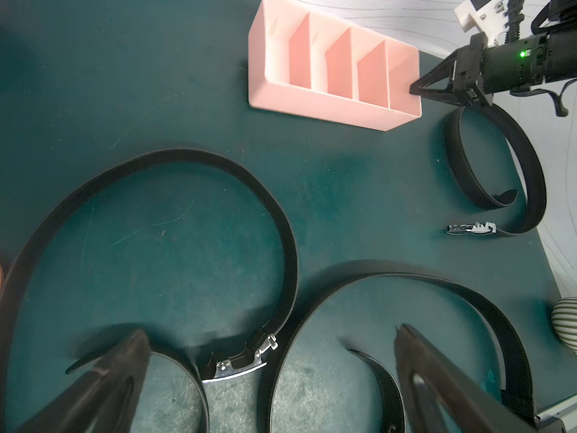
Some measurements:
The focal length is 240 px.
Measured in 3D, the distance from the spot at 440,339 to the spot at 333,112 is 14.9 inches.
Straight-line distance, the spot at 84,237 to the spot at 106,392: 9.3 inches.
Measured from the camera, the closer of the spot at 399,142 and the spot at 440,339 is the spot at 440,339.
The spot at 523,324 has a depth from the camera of 20.4 inches.
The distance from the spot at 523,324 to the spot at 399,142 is 16.0 inches.
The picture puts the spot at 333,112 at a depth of 15.1 inches.
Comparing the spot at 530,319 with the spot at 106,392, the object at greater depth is the spot at 530,319.
